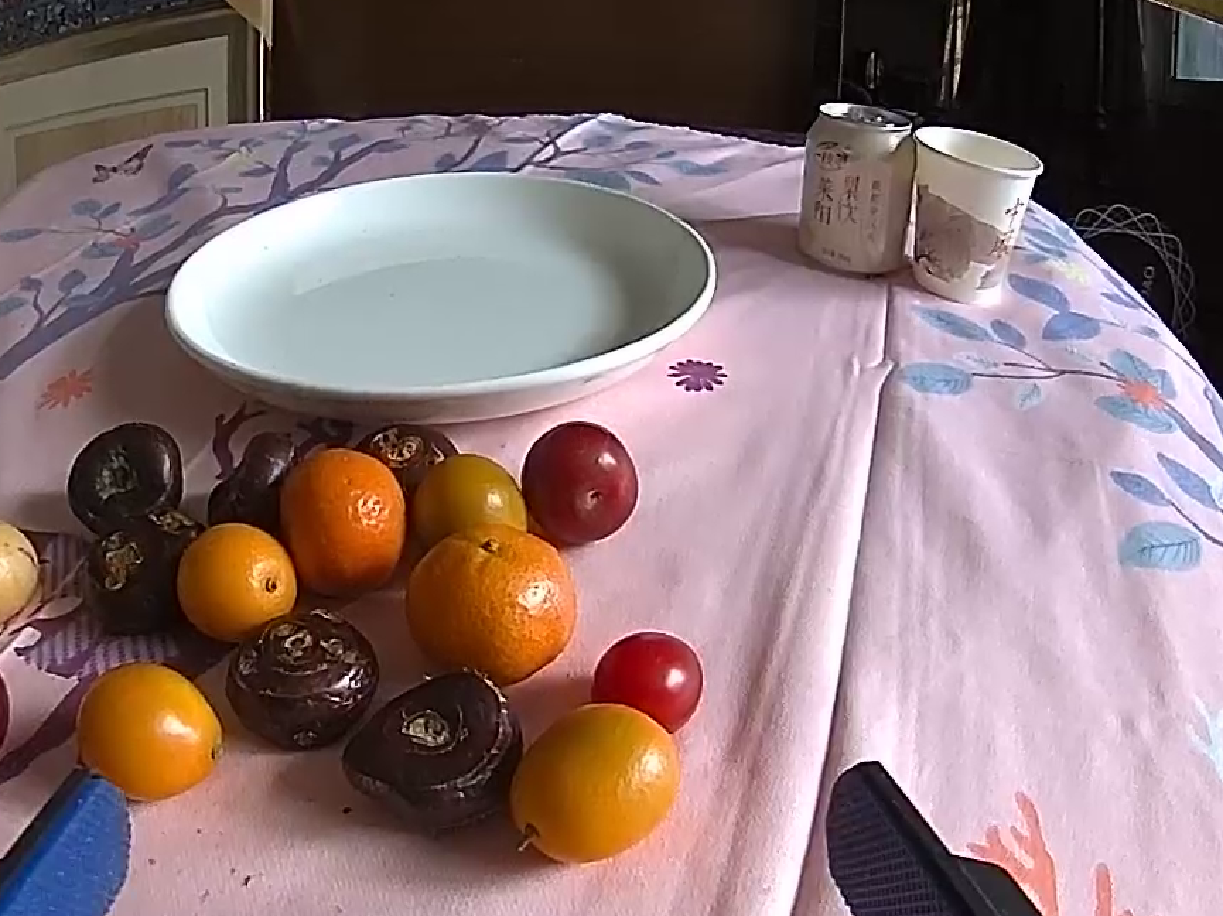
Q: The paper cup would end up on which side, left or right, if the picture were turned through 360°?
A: Right.
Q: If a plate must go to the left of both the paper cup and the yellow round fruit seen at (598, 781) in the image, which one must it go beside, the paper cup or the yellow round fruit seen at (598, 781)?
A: The yellow round fruit.
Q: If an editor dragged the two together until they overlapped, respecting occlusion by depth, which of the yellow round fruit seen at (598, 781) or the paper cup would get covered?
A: The paper cup.
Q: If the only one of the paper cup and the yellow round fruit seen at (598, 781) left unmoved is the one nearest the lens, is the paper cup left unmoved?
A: No.
